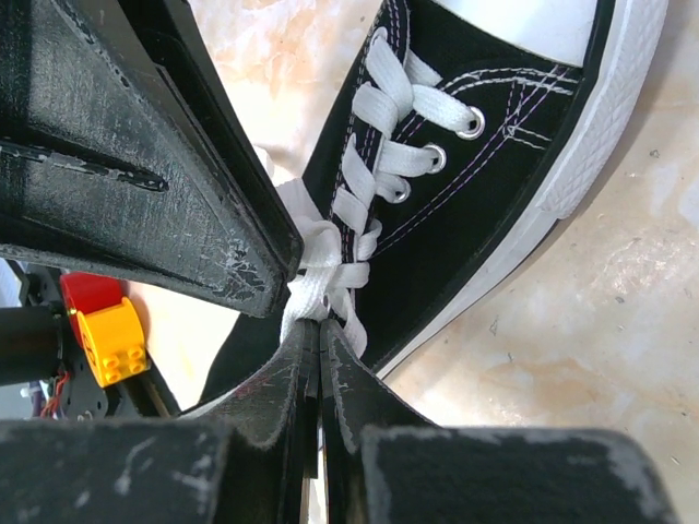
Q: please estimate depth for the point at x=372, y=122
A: 14.3 cm.
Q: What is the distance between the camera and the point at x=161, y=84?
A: 9.5 cm.
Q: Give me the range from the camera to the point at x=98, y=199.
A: 10.0 cm.
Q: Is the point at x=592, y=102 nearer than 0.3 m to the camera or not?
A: Yes.
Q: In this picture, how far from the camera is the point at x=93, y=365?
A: 31.8 cm.
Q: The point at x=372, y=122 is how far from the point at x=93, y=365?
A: 27.9 cm.
